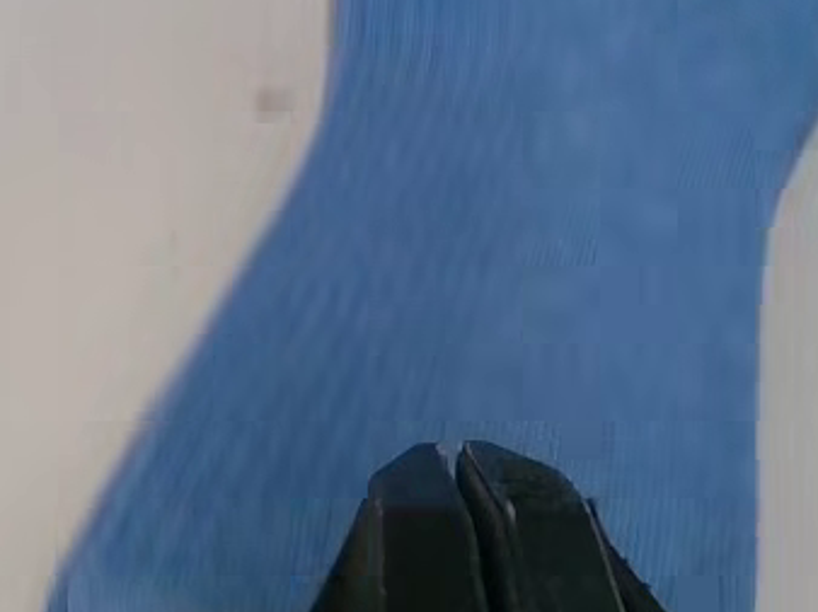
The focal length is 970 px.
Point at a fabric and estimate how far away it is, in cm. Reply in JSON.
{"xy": [586, 66], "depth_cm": 18.2}
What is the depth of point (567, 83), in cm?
17.9
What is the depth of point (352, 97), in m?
0.179
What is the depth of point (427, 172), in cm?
16.6
